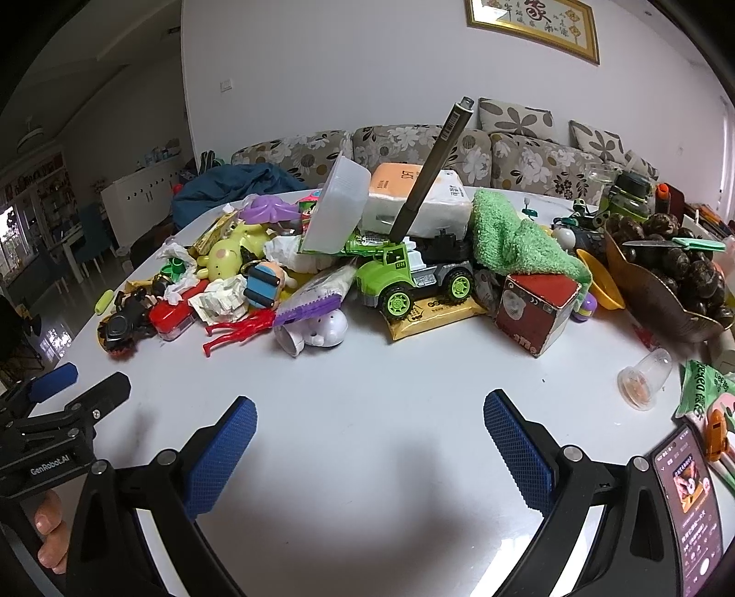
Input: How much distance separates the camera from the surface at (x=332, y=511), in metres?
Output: 0.126
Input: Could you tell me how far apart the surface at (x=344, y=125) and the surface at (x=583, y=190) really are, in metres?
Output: 1.510
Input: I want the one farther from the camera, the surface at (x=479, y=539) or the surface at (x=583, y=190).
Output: surface at (x=583, y=190)
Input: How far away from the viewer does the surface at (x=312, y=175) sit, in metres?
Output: 1.411
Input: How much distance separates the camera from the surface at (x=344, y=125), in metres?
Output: 1.372
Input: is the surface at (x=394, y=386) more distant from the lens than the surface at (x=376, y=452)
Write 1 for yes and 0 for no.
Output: 1
